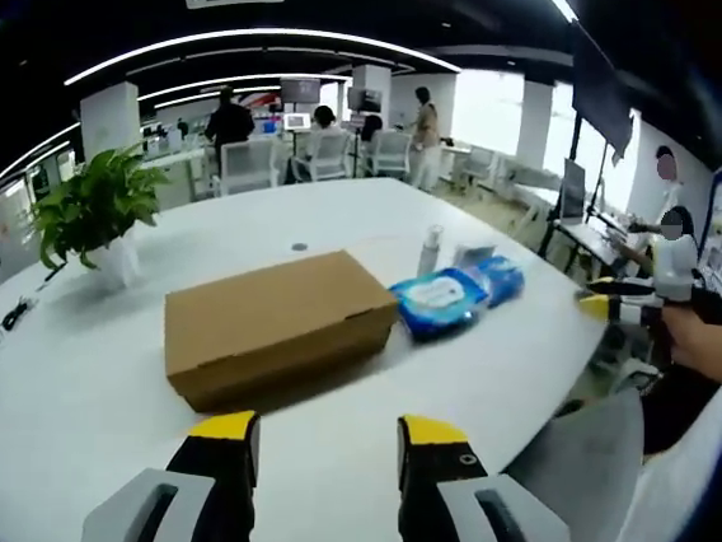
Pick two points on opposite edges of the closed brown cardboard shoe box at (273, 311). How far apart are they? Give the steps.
True size ~ 16.9 cm
Endpoints: (262, 270), (293, 383)
Size in pixels = sqrt((293 - 262)**2 + (383 - 270)**2) = 117 px
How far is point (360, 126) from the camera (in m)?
3.264
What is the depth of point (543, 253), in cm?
86.8
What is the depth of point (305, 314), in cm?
32.6
